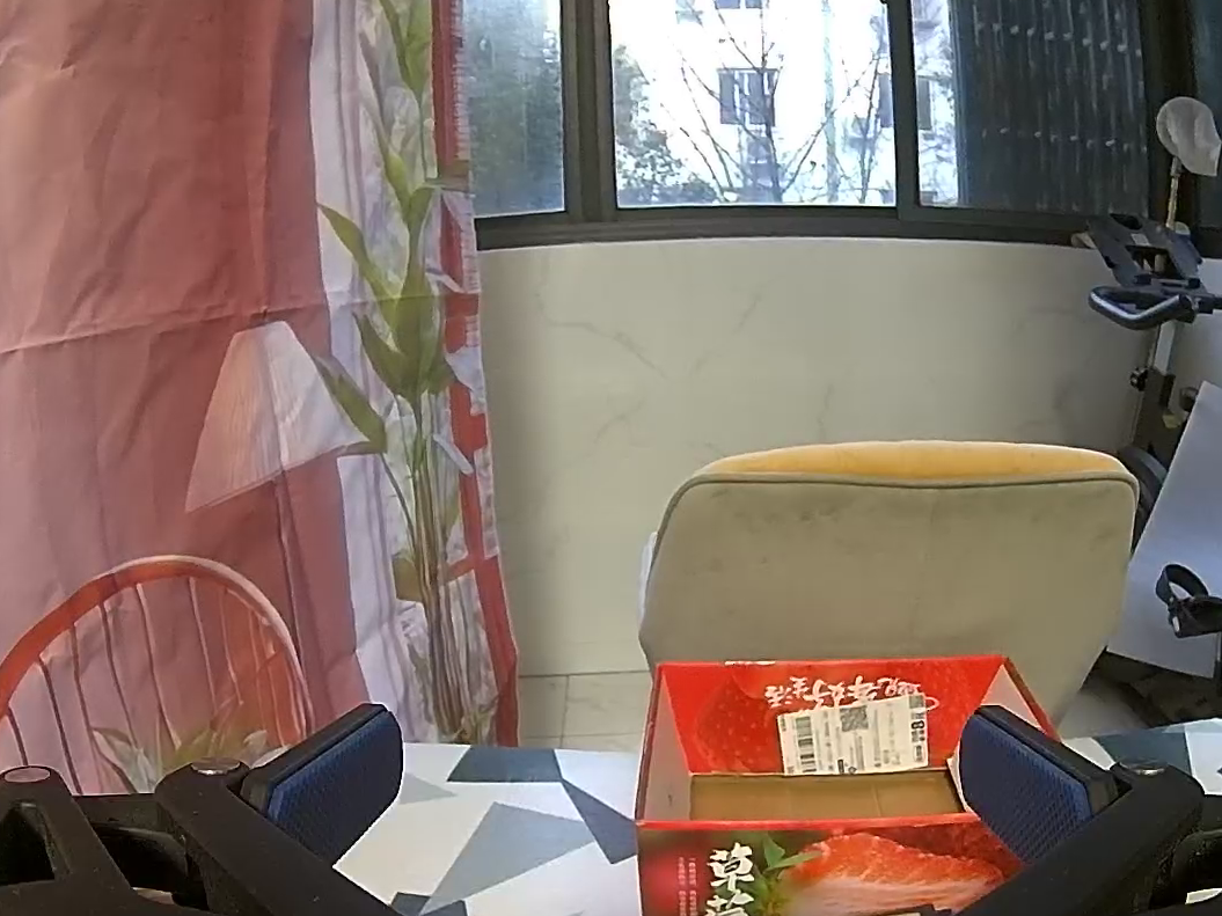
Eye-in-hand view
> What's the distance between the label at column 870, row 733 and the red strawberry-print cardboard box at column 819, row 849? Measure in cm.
roughly 23.2 cm
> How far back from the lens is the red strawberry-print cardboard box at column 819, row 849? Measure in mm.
roughly 516 mm
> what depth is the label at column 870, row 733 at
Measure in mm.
roughly 734 mm
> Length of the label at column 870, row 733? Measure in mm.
roughly 130 mm
